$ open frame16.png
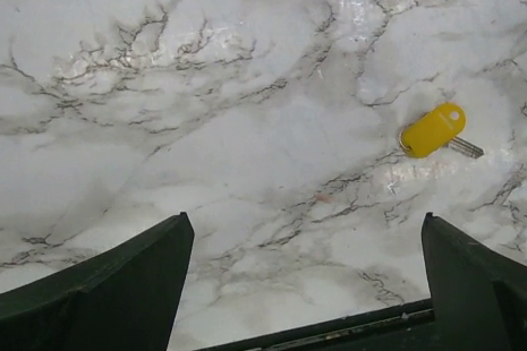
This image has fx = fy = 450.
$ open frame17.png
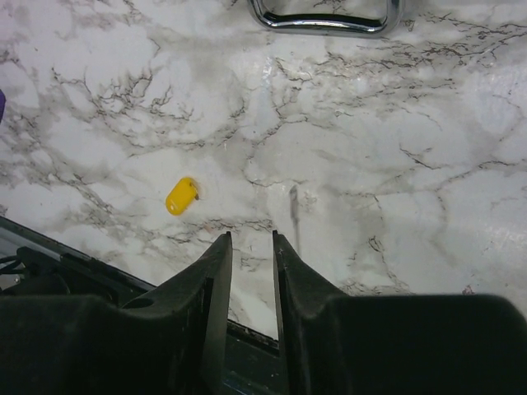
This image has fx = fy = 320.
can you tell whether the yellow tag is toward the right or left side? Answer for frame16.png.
right

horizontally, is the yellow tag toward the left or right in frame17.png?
left

